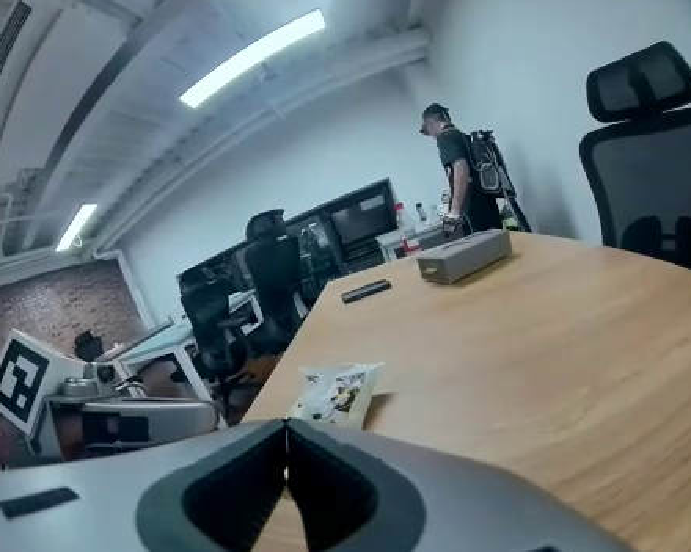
- Figure out whether the spot at pixel (252, 176) or the pack at (338, 391) is nearer the camera.
- The pack at (338, 391).
- What distance is the spot at pixel (153, 413) from the camera at?
- ~0.11 m.
- Looking at this photo, what's the depth of the spot at pixel (365, 179)?
- ~2.88 m.
